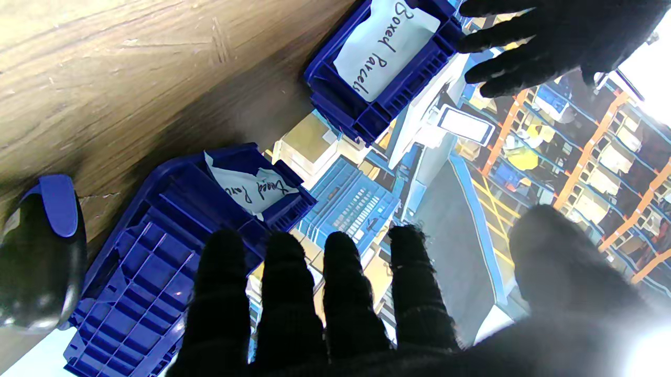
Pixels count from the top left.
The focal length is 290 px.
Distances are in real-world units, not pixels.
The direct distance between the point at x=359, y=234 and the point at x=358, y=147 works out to 0.211 m.
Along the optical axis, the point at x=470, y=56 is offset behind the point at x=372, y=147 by 0.196 m.
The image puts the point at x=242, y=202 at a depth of 0.332 m.
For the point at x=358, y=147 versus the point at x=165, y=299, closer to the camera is the point at x=165, y=299.
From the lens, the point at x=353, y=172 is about 0.657 m away.
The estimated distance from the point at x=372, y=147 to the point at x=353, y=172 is 0.086 m.
